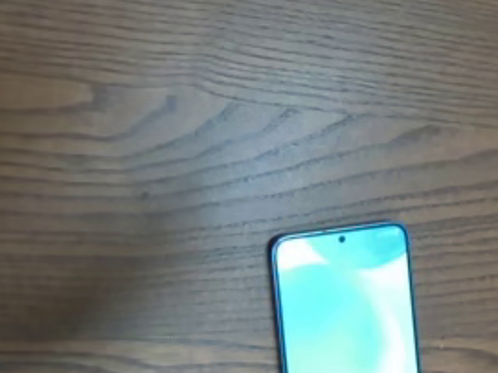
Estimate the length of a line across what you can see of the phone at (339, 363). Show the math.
Actual size: about 7.4 cm
Edges: (282, 369), (417, 357)
Size in the image = sqrt((417 - 282)^2 + (369 - 357)^2) = 136 px
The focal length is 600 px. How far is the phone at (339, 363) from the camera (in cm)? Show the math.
Distance from the camera = focal length * actual size / size in the image = 600 * 7.4 / 136 = 32.6 cm
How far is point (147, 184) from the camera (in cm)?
29.3
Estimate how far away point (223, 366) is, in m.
0.302
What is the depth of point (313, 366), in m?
0.306
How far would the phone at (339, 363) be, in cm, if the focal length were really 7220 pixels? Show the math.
Distance from the camera = focal length * actual size / size in the image = 7220 * 7.4 / 136 = 392.9 cm
